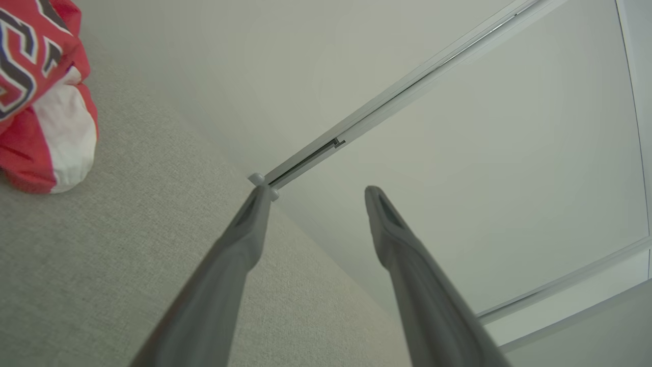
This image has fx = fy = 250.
What's the spatial distance between the spot at (x=212, y=204) and the spot at (x=529, y=325)? I need it in centimetres. Format: JSON
Answer:
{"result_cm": 157.0}
depth from camera for the spot at (x=588, y=84)
I need it in centimetres. Format: JSON
Answer:
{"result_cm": 65.7}
i need the depth for the spot at (x=133, y=89)
I need it in centimetres. Format: JSON
Answer:
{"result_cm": 31.7}
how far away is the spot at (x=529, y=325) from the camera in this shot
I need it in centimetres. Format: JSON
Answer:
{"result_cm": 116.6}
Note to self: check how much farther the spot at (x=322, y=279) is from the camera than the spot at (x=212, y=204). I need it in centimetres. Format: JSON
Answer:
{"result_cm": 13.1}
Which sits further from the lens, the spot at (x=336, y=74) or the spot at (x=348, y=157)? Format: JSON
Answer:
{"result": "spot at (x=348, y=157)"}
